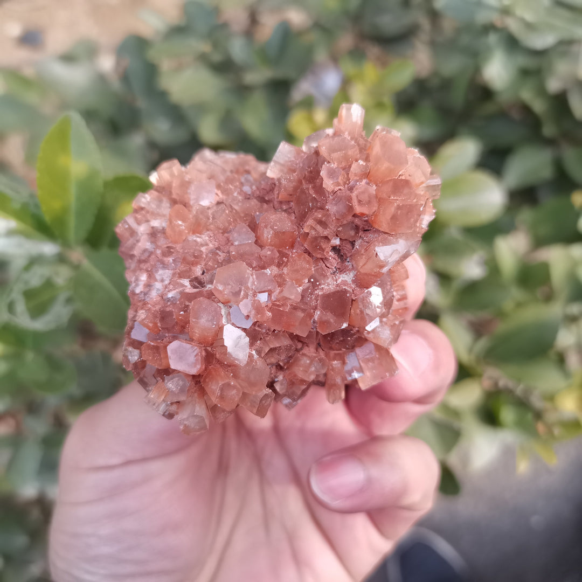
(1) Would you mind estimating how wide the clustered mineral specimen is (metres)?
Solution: approx. 0.070 m
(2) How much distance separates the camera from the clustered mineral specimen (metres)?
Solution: approx. 0.155 m
